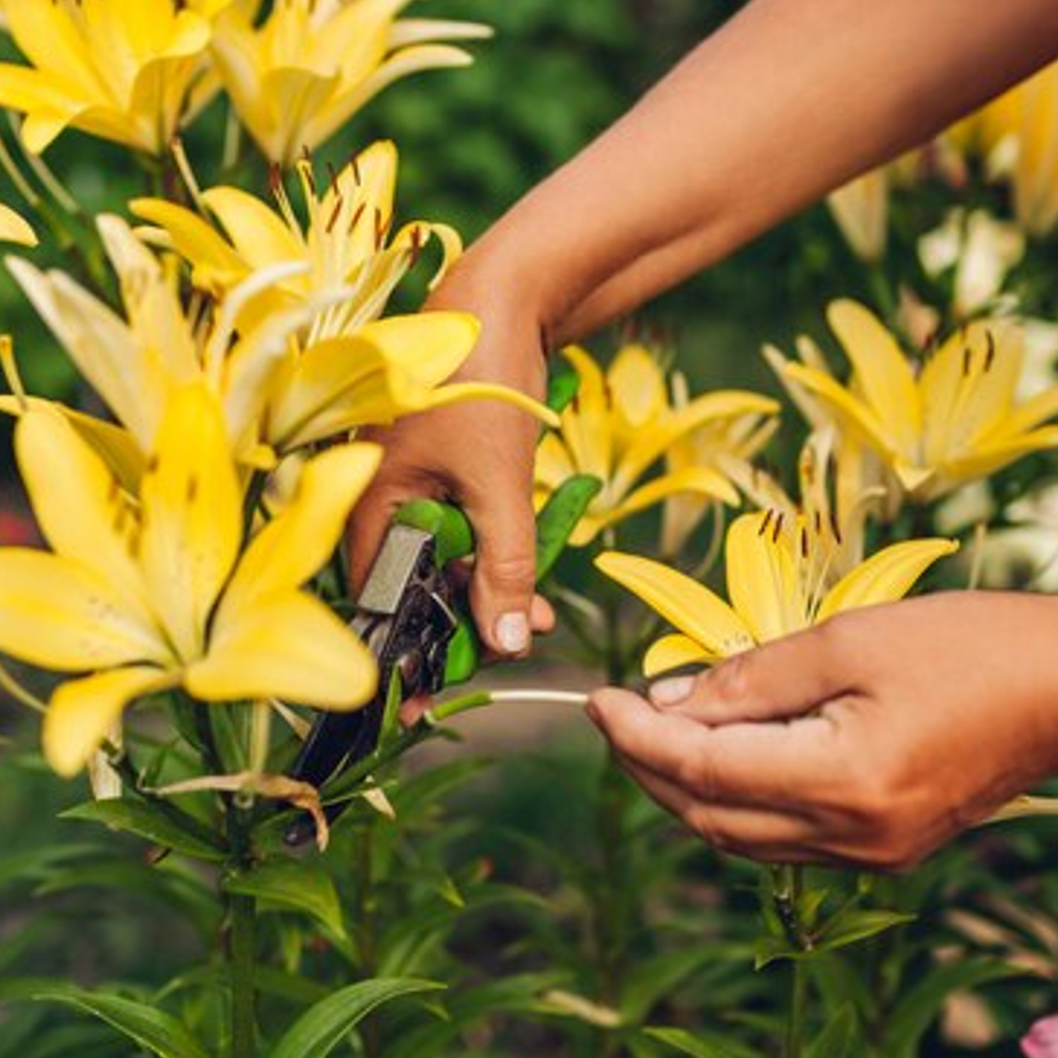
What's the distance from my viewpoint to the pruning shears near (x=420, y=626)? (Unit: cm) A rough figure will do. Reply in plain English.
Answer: Relative to the camera, the pruning shears near (x=420, y=626) sits at a depth of 97 centimeters.
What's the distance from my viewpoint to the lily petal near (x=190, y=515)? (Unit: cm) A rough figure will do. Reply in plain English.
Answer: Relative to the camera, the lily petal near (x=190, y=515) sits at a depth of 84 centimeters.
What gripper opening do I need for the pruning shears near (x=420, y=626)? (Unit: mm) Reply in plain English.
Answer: The real-world width of the pruning shears near (x=420, y=626) is close to 49 millimeters.
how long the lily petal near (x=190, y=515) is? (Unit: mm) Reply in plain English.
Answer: The longest side of the lily petal near (x=190, y=515) is approximately 85 millimeters.
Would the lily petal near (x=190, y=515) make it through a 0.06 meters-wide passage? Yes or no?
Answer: Yes
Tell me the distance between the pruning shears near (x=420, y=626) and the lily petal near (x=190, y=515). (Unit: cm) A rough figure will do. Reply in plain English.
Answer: As the crow flies, the pruning shears near (x=420, y=626) to the lily petal near (x=190, y=515) is 16 centimeters.
